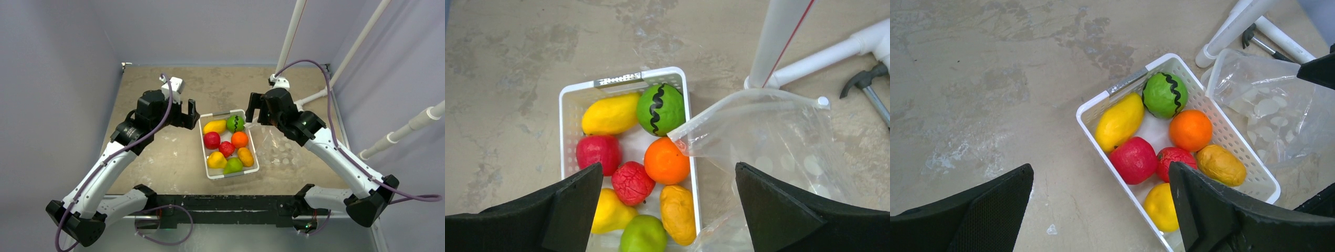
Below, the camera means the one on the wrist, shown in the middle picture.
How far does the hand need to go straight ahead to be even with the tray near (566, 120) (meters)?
0.182
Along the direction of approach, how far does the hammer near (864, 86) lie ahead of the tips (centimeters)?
18.2
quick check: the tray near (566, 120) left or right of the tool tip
left
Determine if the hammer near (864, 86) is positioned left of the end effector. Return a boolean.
False
